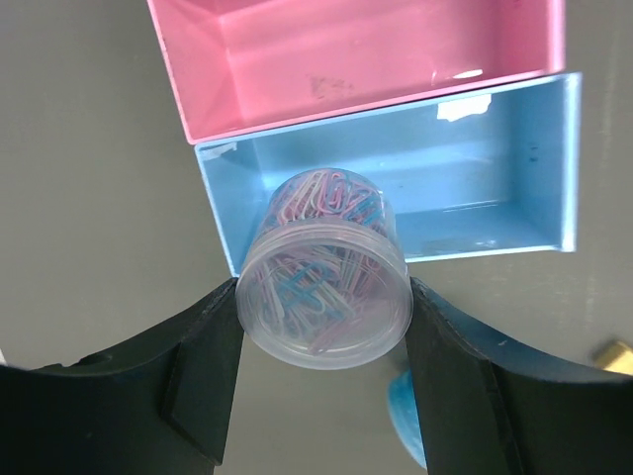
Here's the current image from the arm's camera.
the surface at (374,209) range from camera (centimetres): 13.9
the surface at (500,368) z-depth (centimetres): 6.6
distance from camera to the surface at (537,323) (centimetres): 25.9
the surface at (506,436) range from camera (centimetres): 6.3
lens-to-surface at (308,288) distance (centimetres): 12.7
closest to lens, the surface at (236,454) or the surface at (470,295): surface at (470,295)
